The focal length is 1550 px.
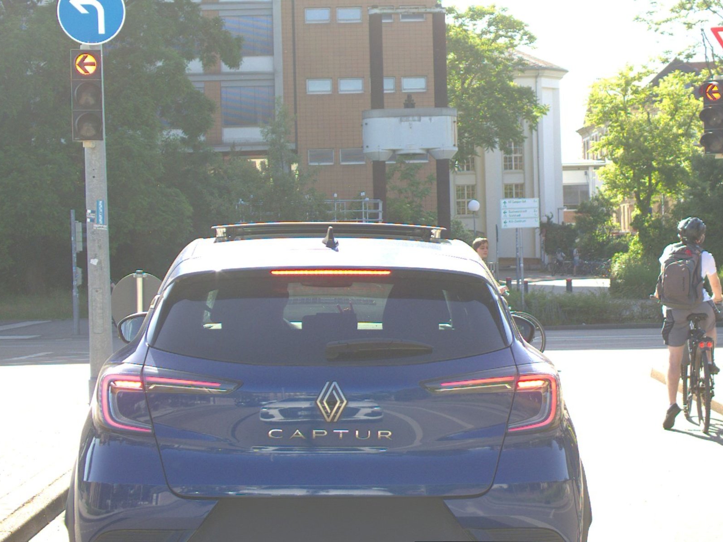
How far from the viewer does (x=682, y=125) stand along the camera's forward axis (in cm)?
7538

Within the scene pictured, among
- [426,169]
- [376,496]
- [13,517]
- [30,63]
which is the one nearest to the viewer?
[376,496]

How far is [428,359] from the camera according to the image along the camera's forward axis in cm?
500

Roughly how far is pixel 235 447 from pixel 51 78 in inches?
1879

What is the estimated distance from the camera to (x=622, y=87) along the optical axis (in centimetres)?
7867

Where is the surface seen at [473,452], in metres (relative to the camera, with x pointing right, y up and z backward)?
(0.36, -0.57, -4.92)

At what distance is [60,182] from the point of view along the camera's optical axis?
51.1 m

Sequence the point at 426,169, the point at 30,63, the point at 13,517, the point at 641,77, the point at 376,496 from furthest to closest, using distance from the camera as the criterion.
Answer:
the point at 641,77
the point at 426,169
the point at 30,63
the point at 13,517
the point at 376,496

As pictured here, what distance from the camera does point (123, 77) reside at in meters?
62.6

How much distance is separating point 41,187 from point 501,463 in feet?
155

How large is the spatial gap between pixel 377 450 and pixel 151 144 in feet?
160

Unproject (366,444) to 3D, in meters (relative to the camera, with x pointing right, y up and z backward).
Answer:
(0.02, -0.54, -4.89)

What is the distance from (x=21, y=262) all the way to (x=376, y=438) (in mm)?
48545

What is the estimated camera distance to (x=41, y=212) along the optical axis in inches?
2024

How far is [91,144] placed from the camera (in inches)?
2080

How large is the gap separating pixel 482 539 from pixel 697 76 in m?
70.6

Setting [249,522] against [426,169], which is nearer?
[249,522]

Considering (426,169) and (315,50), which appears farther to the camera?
(315,50)

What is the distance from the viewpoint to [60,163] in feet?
170

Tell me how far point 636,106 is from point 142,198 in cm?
3294

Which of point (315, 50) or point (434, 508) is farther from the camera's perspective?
point (315, 50)

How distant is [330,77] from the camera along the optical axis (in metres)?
79.6

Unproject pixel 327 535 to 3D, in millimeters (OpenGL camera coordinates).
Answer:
(-104, -815, -4796)
